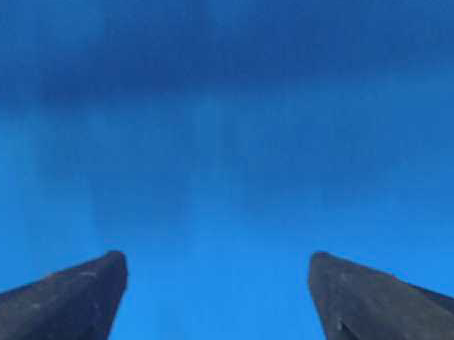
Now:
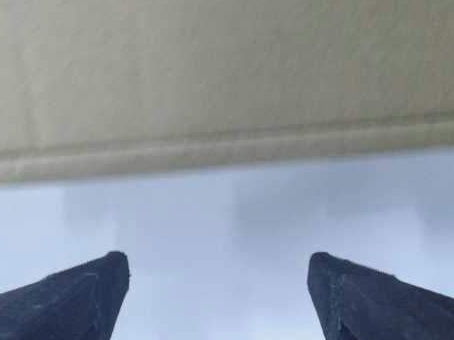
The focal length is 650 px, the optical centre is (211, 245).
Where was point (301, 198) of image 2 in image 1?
out of view
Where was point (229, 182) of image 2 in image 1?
out of view
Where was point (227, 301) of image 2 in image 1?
out of view
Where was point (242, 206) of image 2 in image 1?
out of view
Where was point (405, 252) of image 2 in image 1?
out of view
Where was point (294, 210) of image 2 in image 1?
out of view
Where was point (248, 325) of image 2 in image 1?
out of view
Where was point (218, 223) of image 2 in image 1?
out of view
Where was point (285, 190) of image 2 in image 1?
out of view
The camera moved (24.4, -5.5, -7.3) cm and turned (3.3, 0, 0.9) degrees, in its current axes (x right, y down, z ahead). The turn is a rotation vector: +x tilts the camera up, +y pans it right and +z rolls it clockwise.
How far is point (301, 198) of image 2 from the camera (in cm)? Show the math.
Same point in image 1: out of view, so can't triangulate
Depth ≈ 26.0 cm
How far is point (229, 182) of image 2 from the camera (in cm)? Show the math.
Same point in image 1: out of view, so can't triangulate
Depth ≈ 25.7 cm
